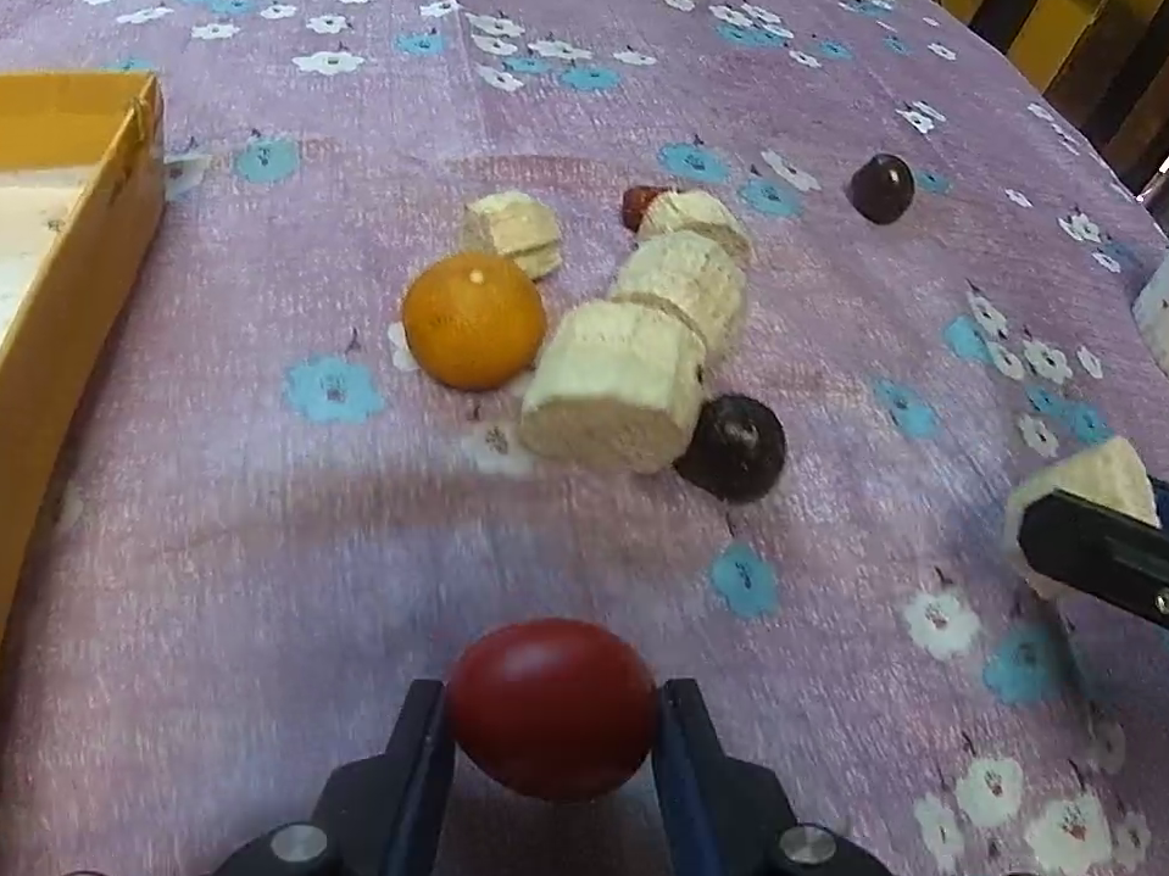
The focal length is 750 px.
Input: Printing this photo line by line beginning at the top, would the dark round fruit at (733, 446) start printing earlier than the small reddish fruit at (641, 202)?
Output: No
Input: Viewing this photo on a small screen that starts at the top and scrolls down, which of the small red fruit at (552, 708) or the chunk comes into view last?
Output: The small red fruit
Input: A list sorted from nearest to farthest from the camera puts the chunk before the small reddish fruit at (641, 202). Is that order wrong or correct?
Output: Correct
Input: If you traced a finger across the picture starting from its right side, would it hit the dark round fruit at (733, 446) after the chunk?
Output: Yes
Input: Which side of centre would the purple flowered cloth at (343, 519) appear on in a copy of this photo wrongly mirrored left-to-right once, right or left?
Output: Right
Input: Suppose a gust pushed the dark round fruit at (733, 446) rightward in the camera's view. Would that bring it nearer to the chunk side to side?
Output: Yes
